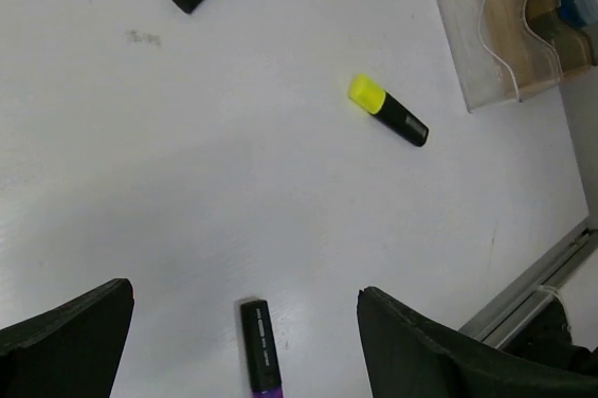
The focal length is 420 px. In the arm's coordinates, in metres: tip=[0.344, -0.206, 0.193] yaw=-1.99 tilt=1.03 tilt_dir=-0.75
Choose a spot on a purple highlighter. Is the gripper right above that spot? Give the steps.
Purple highlighter: at (261, 362)
Spot straight below the gripper: (136, 280)
Error right in the picture ≈ 0.100 m
Error up in the picture ≈ -0.068 m
Picture right, in the arm's axes = (cos(yaw), sin(yaw)) = (cos(-1.99), sin(-1.99)) = (-0.407, -0.913)
Picture up, in the arm's axes = (-sin(yaw), cos(yaw)) = (0.913, -0.407)
Move = error right · picture right + error up · picture up = 0.100 · (-0.407, -0.913) + (-0.068) · (0.913, -0.407) = (-0.103, -0.064) m
Target = tip + move = (0.344, -0.206) + (-0.103, -0.064) = (0.241, -0.270) m
Length of the move = √((-0.103)² + (-0.064)²) = 0.121 m
Lined up (within 0.02 m)? 0.121 ≥ 0.02, so no
